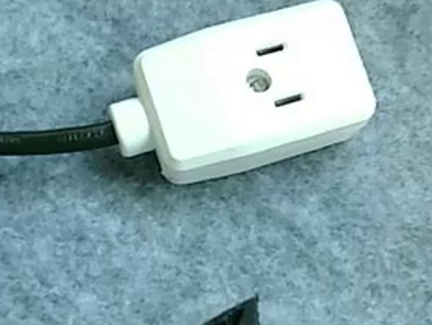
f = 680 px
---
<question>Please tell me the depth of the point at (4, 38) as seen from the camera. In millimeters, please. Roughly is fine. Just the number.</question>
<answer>171</answer>
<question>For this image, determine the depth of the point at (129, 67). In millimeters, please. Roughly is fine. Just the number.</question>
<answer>172</answer>
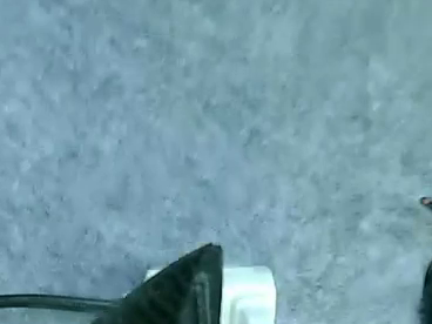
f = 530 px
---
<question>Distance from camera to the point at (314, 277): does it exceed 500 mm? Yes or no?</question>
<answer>No.</answer>
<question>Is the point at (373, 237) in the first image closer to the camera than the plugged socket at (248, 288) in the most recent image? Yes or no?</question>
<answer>Yes.</answer>
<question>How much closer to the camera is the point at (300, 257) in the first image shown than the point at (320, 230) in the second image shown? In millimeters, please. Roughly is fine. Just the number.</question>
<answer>40</answer>
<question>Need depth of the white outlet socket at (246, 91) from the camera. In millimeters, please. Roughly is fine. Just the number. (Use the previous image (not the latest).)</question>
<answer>152</answer>
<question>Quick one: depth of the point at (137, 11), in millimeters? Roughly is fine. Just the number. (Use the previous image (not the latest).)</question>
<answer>176</answer>
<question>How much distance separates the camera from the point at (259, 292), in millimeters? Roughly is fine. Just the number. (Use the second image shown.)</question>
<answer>191</answer>
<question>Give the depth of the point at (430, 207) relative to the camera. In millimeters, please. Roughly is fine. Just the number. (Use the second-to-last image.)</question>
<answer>169</answer>
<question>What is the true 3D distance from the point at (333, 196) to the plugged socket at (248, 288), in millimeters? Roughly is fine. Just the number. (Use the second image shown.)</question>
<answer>47</answer>
